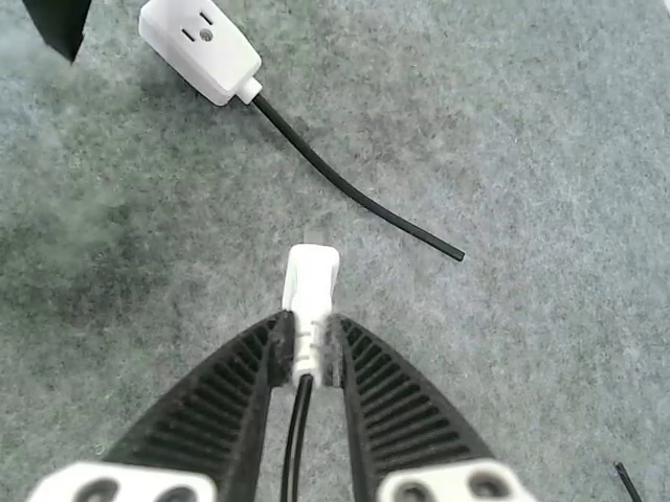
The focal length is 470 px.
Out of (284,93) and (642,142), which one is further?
(642,142)

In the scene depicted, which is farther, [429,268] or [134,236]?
[429,268]

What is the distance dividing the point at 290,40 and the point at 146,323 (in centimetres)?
15.7

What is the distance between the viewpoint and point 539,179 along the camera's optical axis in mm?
284

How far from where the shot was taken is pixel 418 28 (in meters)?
0.27

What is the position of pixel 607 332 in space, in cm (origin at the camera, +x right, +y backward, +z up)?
(15.8, -28.5, -4.8)

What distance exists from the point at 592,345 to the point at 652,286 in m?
0.06

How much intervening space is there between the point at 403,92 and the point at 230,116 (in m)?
0.10

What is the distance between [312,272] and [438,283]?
0.408 ft

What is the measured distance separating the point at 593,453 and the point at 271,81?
0.888 feet

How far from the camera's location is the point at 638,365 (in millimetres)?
290

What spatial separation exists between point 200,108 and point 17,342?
127mm

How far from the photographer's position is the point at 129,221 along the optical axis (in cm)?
20.8

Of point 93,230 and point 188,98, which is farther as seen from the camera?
point 188,98

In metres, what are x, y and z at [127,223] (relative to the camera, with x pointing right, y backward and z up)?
(-0.096, -0.208, 0.012)

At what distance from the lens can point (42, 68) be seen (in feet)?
0.67

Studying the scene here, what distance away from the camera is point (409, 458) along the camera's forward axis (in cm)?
8.3

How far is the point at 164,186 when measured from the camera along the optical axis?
215 millimetres

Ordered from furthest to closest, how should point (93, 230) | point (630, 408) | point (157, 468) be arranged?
point (630, 408) > point (93, 230) > point (157, 468)

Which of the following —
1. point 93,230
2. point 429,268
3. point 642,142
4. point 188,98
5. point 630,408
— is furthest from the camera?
point 642,142

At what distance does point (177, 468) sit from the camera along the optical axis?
0.08 metres

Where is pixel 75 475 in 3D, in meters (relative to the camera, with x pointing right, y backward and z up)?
(-0.040, -0.070, -0.033)

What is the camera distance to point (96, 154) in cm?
20.8
